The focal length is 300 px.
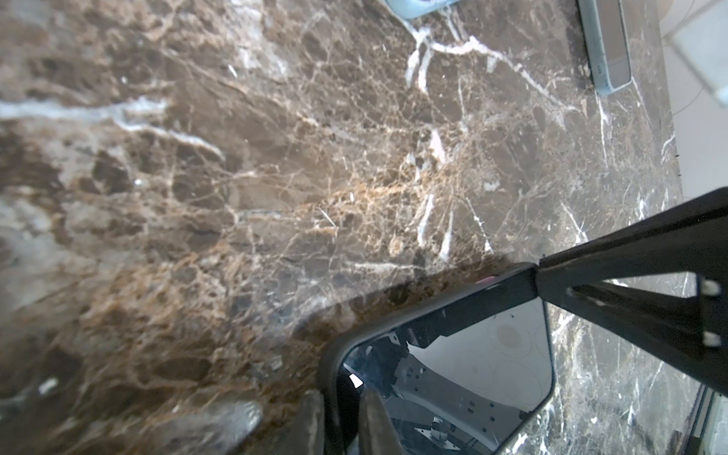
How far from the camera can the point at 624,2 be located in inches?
14.31

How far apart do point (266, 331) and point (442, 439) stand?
83 mm

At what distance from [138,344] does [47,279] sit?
24mm

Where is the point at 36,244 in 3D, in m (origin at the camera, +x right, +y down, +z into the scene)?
(-0.074, 0.003, 0.062)

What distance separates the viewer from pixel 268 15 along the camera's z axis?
0.102 meters

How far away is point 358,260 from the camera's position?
11.6 cm

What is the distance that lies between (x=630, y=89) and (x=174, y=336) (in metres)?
0.464

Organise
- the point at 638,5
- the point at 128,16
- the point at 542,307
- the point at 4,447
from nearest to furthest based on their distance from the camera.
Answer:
the point at 4,447 → the point at 128,16 → the point at 542,307 → the point at 638,5

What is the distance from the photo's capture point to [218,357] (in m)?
0.083

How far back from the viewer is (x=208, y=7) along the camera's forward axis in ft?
0.295

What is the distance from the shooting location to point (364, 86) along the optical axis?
12.5 centimetres

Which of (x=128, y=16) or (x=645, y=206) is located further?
(x=645, y=206)

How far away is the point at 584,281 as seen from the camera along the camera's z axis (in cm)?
15.6

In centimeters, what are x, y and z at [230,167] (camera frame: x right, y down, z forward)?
(-4.1, -1.7, 9.0)

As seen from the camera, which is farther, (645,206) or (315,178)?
(645,206)

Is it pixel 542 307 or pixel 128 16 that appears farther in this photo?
pixel 542 307

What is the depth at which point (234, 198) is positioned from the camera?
9.0cm

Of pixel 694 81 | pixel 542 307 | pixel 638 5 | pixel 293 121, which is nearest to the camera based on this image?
pixel 293 121

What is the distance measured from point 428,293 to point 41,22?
0.479 ft

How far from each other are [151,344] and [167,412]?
1.7cm

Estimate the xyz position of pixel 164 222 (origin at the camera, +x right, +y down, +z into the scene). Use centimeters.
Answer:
(-5.4, -0.1, 7.8)

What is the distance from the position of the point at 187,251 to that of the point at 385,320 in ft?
0.223

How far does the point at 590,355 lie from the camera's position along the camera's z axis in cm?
23.8
